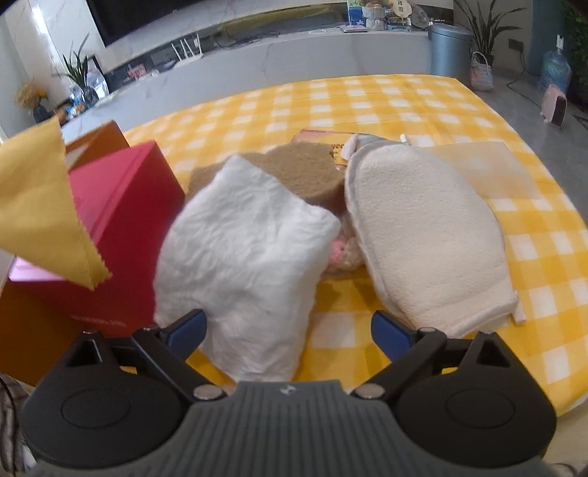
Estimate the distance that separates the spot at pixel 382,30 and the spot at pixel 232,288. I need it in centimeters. 172.2 cm
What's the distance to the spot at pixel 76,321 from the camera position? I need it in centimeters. 18.9 cm
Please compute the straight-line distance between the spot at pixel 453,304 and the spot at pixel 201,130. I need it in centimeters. 42.2 cm
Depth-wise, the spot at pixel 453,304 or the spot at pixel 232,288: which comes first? the spot at pixel 232,288
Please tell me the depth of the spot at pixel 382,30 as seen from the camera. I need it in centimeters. 115.3 cm
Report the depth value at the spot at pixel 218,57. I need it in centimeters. 127.7 cm
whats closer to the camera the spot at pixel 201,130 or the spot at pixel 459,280 the spot at pixel 459,280
